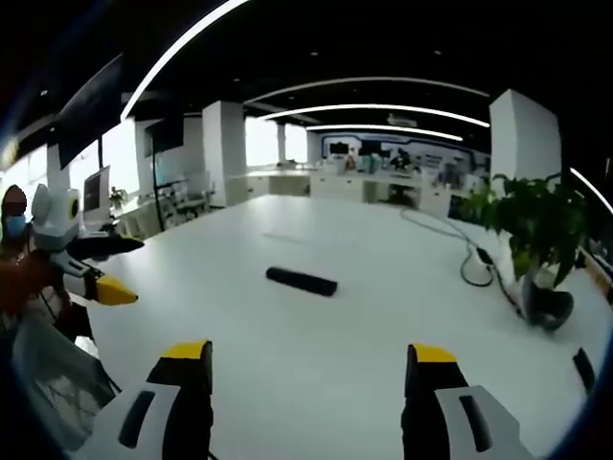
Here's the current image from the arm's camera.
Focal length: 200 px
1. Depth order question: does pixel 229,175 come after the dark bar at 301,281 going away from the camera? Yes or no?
Yes
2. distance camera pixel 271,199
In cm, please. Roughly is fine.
Roughly 116 cm
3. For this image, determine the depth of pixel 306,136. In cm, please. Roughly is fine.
Roughly 530 cm
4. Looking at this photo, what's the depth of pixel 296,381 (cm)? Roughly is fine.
Roughly 21 cm
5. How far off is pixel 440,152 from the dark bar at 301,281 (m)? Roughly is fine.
Roughly 5.62 m
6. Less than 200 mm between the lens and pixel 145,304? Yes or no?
No
